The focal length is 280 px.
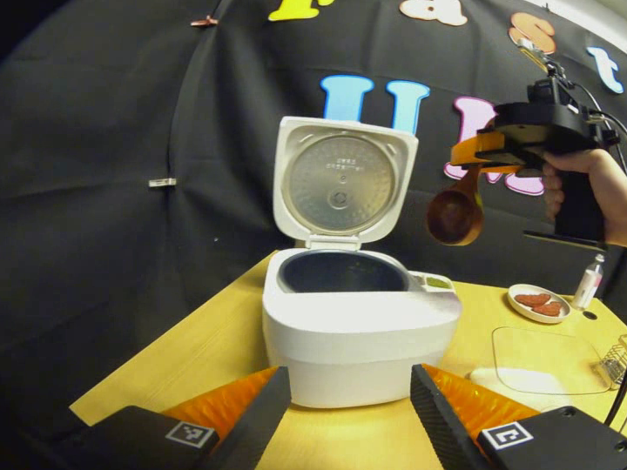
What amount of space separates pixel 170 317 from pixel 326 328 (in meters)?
0.92

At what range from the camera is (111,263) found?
68.1 centimetres

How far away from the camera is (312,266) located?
50.5 cm

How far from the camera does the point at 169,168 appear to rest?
84.9cm

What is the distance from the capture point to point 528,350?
1.273ft

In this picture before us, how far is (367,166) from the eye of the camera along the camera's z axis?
0.47 metres

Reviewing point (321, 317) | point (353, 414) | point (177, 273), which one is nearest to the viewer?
point (321, 317)

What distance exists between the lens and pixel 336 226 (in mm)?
525

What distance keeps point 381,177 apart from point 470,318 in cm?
41.8

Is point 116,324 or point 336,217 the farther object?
point 116,324

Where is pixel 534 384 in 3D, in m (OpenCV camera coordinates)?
(0.360, 0.284, 0.288)

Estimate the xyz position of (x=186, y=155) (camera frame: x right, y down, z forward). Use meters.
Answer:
(-0.446, -0.314, 0.865)

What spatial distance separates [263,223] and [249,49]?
717 millimetres

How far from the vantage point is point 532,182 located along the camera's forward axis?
66.4 cm

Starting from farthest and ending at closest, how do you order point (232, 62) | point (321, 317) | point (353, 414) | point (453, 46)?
point (232, 62) → point (453, 46) → point (353, 414) → point (321, 317)

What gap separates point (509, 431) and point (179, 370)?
1.441 feet

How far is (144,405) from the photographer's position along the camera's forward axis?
0.851ft

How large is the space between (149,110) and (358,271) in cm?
82.5

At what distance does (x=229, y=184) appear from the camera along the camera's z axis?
0.90 meters

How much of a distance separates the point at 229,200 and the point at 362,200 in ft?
1.84

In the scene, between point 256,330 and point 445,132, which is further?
point 445,132

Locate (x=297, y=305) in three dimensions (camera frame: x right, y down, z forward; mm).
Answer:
(-17, 80, 274)
